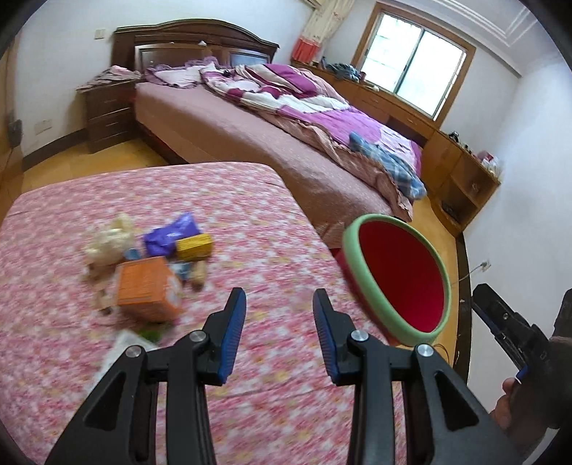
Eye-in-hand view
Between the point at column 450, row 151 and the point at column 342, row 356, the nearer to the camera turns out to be the point at column 342, row 356.
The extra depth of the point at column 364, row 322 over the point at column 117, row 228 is 54 mm.
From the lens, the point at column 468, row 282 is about 1221 mm away.
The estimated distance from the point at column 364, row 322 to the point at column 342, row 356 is 203 mm.
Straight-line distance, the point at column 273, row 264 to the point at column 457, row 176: 2632 mm.
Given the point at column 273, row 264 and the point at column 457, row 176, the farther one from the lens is the point at column 457, row 176.
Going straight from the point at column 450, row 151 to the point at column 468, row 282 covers 1629 mm.
